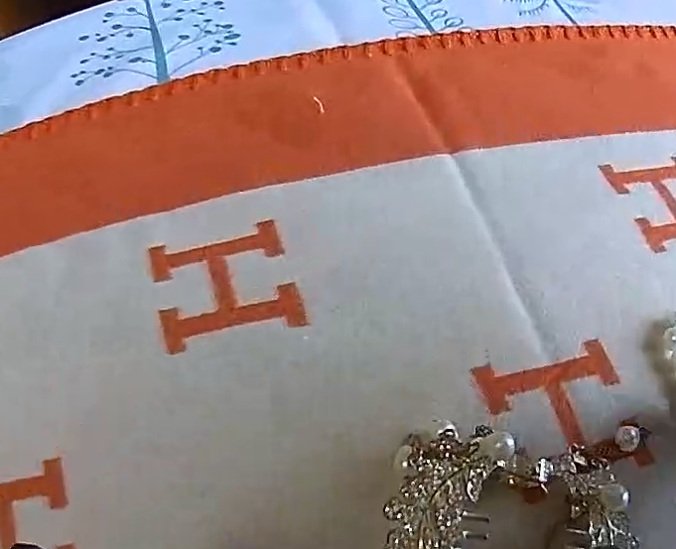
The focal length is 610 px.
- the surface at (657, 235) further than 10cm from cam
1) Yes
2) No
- 1) Yes
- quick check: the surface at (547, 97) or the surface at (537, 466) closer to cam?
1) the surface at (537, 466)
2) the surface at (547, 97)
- 1) the surface at (537, 466)
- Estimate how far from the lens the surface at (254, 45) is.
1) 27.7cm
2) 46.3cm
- 1) 27.7cm
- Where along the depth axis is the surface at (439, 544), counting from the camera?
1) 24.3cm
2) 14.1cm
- 2) 14.1cm
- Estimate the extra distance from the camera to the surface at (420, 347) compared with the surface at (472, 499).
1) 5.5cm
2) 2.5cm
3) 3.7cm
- 3) 3.7cm
